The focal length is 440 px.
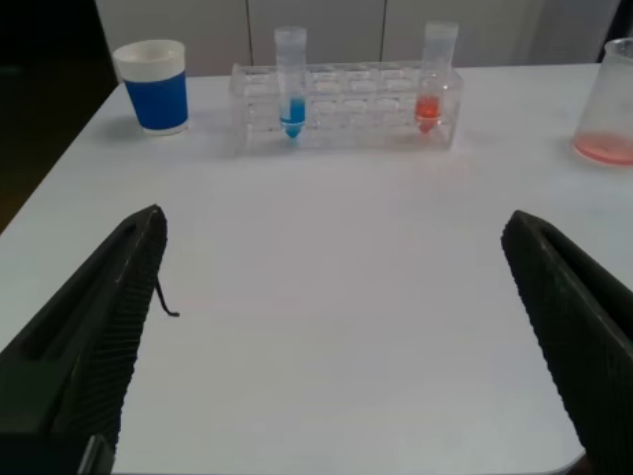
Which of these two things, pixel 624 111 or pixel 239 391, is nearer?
pixel 239 391

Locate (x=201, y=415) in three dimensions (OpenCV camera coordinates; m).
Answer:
(-0.068, 0.105, 0.257)

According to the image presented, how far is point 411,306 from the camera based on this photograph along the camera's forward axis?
0.321 m

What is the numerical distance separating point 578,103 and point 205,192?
0.483m

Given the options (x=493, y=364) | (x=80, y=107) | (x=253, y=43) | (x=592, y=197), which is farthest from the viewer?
(x=80, y=107)

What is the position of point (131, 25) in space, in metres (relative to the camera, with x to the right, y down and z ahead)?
(-0.508, -0.582, 1.184)

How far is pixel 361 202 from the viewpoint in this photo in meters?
0.416

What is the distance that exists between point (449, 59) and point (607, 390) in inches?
17.41

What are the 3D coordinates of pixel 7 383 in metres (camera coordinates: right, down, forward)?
(-0.047, 0.022, 0.065)

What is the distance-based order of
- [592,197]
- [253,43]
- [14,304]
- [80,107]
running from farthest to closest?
[80,107]
[253,43]
[592,197]
[14,304]

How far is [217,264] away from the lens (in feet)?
1.156

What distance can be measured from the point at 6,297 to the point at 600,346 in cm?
37.5

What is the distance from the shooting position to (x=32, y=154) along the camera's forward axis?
1.970 meters

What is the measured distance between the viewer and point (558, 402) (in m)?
0.268

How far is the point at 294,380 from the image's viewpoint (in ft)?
0.902

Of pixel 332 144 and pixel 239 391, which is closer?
pixel 239 391

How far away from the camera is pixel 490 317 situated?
1.030ft

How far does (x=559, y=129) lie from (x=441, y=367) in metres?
0.378

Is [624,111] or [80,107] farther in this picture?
[80,107]

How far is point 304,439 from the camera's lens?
24.7cm

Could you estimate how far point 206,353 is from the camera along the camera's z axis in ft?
0.947

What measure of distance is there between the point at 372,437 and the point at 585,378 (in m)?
0.186

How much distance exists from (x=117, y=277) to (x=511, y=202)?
398mm
